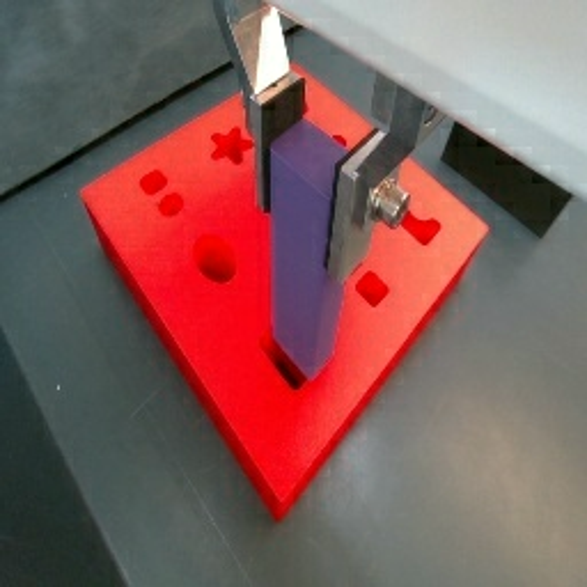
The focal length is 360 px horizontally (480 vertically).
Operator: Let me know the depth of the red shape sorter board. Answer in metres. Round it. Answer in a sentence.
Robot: The depth is 0.26 metres.
